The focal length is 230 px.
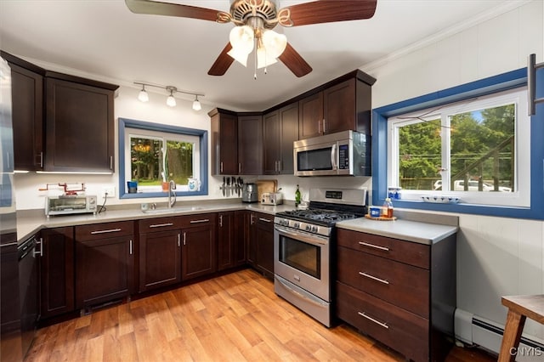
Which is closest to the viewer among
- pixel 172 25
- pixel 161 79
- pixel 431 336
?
pixel 431 336

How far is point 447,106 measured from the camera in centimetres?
195

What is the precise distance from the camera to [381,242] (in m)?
1.65

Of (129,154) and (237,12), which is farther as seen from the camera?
(129,154)

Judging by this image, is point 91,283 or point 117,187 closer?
point 91,283

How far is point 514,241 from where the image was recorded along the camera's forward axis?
153cm

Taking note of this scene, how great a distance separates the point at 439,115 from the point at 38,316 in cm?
383

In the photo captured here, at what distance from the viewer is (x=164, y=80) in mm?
2707

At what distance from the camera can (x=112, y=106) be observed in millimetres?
2492

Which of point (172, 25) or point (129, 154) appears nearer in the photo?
point (172, 25)

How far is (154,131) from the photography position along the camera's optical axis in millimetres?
3104

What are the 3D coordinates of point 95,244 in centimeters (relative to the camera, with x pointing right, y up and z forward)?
(-166, -60, 212)

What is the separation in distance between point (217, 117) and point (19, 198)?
226 cm

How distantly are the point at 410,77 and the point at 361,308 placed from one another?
2.04 metres

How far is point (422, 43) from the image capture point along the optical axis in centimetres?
194

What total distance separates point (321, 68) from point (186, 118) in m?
1.97

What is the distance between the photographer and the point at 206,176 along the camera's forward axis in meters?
3.42

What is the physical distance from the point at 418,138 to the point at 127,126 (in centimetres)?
332

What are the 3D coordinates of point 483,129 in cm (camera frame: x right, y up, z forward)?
(168, 41, 179)

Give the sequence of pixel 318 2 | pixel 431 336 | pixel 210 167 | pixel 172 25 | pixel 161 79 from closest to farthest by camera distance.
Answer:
pixel 318 2
pixel 431 336
pixel 172 25
pixel 161 79
pixel 210 167

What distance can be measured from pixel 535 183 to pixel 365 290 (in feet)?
4.32

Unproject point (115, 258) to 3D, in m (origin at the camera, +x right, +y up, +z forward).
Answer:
(-1.54, -0.77, 2.21)

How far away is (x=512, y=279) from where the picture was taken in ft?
5.06
